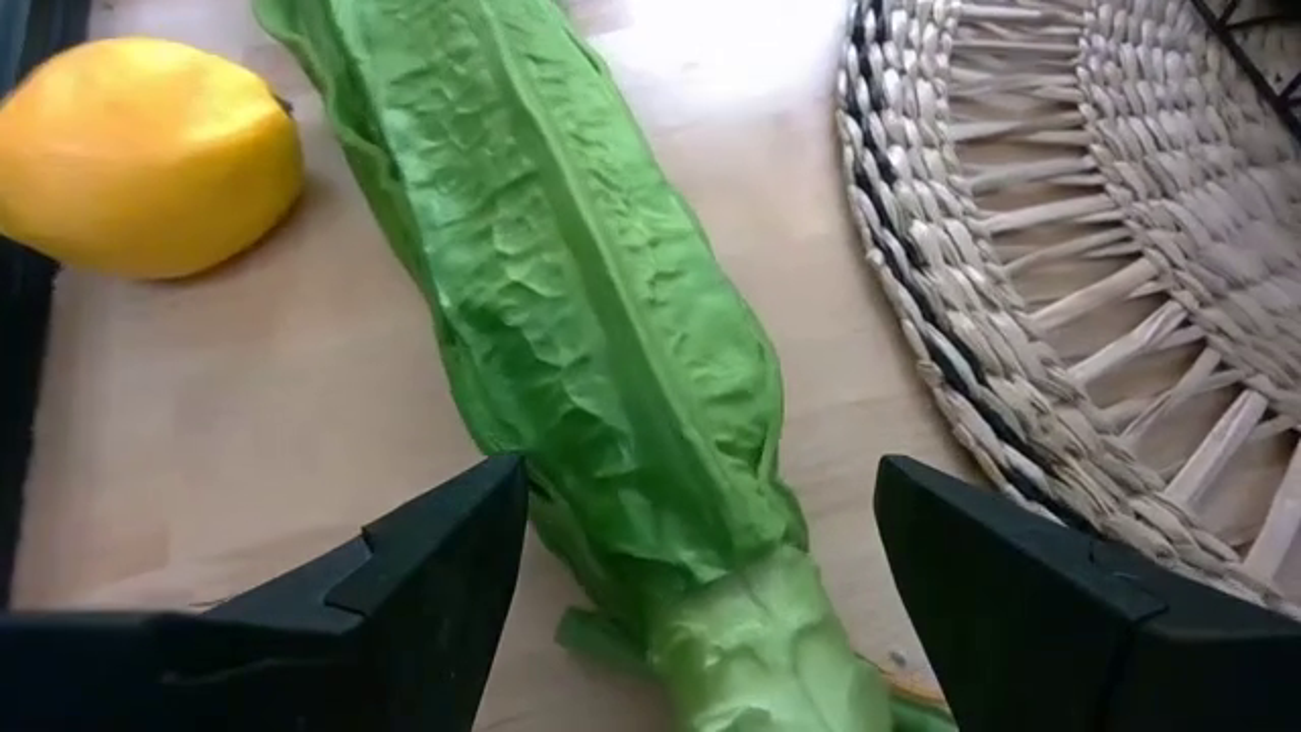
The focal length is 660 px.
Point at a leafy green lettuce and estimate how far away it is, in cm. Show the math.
Position in the image: (590, 387)
Endpoints: (465, 420), (732, 286)
Apparent size = √((732 − 465)² + (420 − 286)²) = 299 px
Real size ≈ 5.4 cm
Depth = focal length × real size ÷ apparent size = 660 × 5.4 ÷ 299 = 11.9 cm
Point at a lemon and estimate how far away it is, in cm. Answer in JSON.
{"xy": [141, 151], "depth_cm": 14.6}
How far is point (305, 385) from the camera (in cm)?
16.4
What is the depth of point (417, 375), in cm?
16.5
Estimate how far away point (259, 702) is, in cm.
4.4
